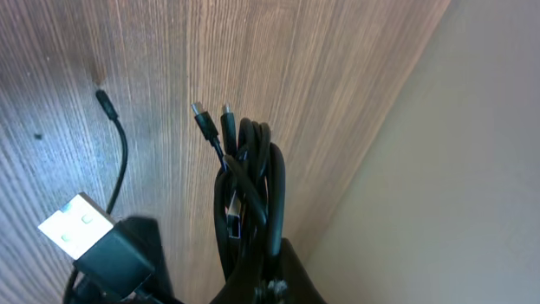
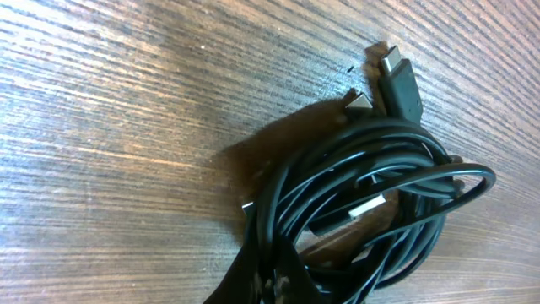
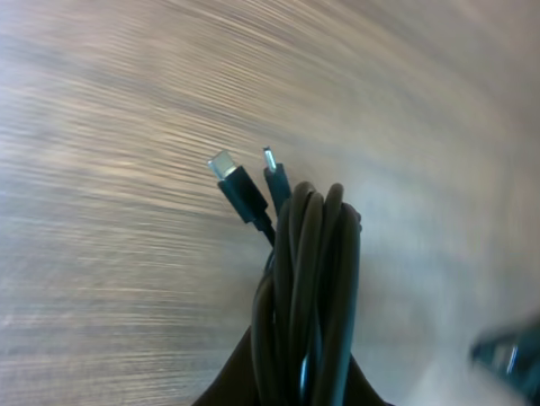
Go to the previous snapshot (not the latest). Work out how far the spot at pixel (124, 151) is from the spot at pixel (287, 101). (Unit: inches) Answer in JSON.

{"estimate_in": 2.0}

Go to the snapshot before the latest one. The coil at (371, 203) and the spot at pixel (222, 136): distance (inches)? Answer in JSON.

{"estimate_in": 2.3}

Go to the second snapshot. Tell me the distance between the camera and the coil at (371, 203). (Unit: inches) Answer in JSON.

{"estimate_in": 3.9}

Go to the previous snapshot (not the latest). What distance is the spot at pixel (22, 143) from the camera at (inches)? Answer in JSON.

{"estimate_in": 2.6}

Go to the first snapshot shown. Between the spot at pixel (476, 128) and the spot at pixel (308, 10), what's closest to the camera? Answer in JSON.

{"estimate": "spot at pixel (308, 10)"}

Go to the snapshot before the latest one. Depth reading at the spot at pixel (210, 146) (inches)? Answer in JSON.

{"estimate_in": 3.4}

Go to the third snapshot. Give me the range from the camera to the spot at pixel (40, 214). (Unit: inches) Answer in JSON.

{"estimate_in": 6.9}

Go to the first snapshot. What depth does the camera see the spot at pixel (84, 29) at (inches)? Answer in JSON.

{"estimate_in": 6.9}

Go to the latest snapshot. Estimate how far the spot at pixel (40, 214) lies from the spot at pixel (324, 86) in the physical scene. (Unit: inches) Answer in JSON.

{"estimate_in": 6.9}

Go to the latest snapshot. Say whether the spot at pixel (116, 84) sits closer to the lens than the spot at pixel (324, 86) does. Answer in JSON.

{"estimate": true}

